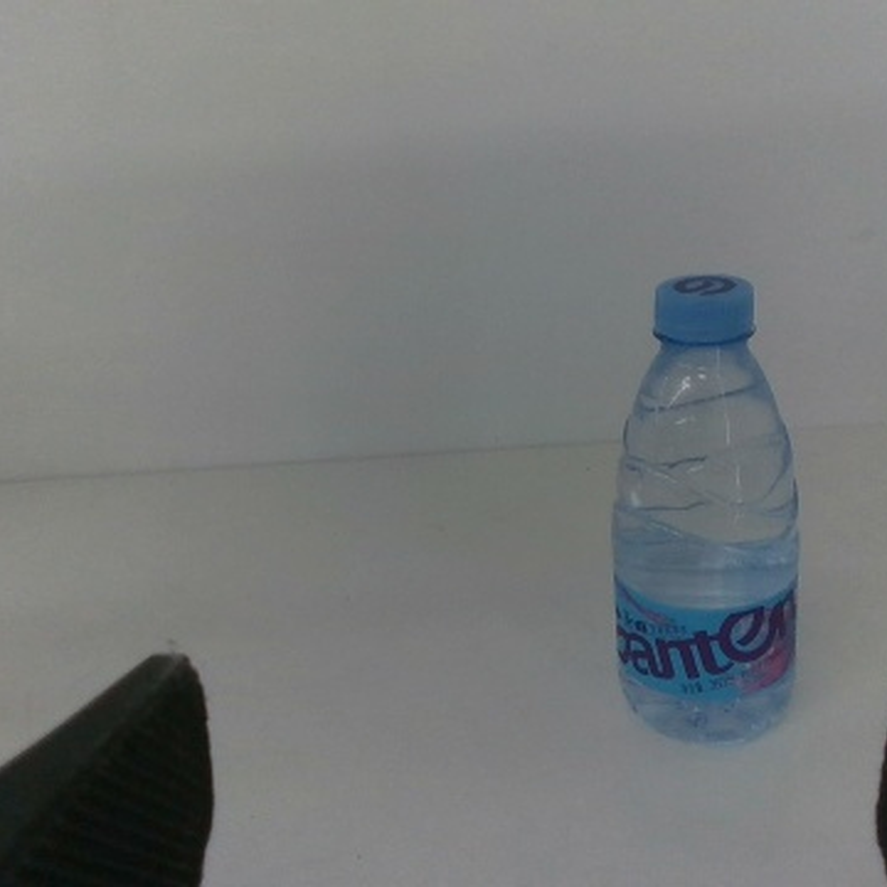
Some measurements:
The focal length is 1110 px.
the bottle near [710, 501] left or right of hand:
right
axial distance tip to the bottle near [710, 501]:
23.9cm
